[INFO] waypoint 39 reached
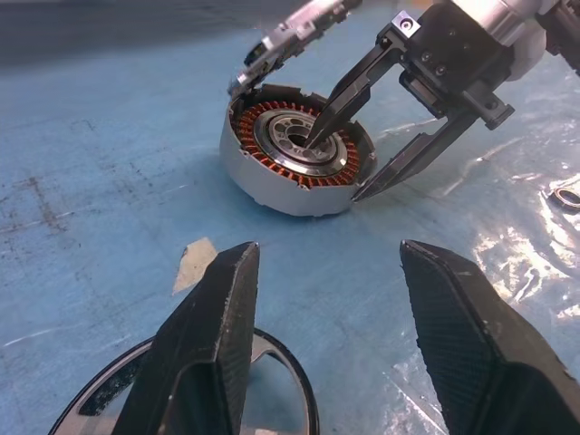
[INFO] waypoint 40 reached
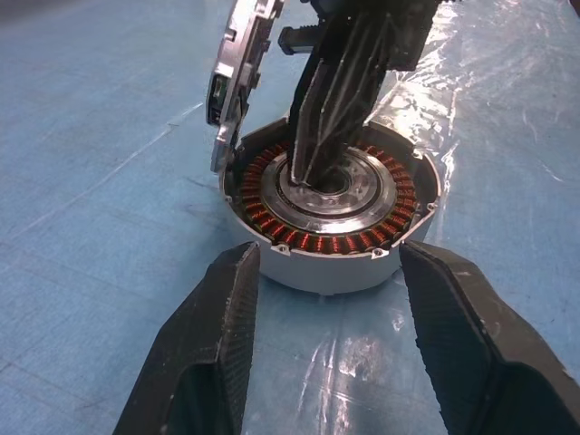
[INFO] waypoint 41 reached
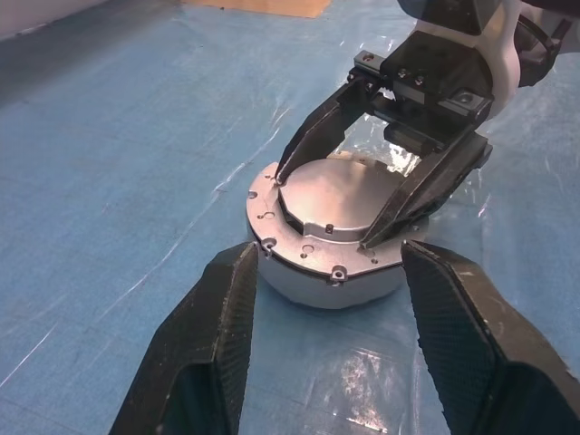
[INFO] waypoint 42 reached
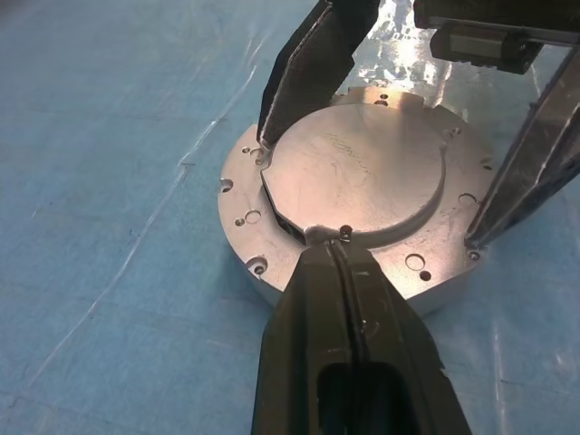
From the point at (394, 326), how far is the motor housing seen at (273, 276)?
~0.05 m
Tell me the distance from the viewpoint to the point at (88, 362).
~0.13 m
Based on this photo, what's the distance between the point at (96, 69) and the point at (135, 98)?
~0.05 m
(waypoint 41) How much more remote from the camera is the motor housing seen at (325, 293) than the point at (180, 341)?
~0.10 m
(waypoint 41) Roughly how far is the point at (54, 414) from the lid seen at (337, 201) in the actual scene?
~0.16 m
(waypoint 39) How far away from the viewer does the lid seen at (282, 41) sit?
~0.19 m
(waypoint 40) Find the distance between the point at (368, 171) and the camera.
~0.16 m
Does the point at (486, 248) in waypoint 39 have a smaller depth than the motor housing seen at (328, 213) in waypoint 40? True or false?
false
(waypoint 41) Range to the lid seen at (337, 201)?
~0.17 m
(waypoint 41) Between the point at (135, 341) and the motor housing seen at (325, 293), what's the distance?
~0.10 m
